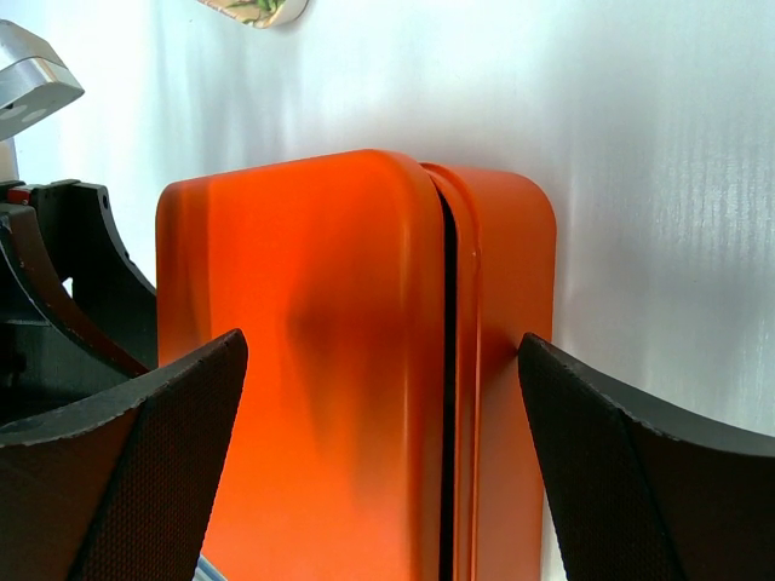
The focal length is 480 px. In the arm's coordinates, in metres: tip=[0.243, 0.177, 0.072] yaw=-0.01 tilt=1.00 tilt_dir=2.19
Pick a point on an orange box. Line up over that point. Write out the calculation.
Orange box: pixel (383, 279)
Spot straight below the gripper: (380, 347)
Gap right in the image ≈ 0.014 m
Gap up in the image ≈ 0.023 m
Image right, in the arm's axes = (cos(yaw), sin(yaw)) = (cos(-0.01), sin(-0.01)) = (1.000, -0.010)
Image up, in the arm's axes = (-sin(yaw), cos(yaw)) = (0.010, 1.000)
Move = gap right × image right + gap up × image up = 0.014 × (1.000, -0.010) + 0.023 × (0.010, 1.000) = (0.014, 0.023) m
Goal = tip + move = (0.243, 0.177) + (0.014, 0.023) = (0.257, 0.200) m
Distance to move = √(0.014² + 0.023²) = 0.027 m
Already lined up (within 0.02 m)? 0.027 ≥ 0.02, so no
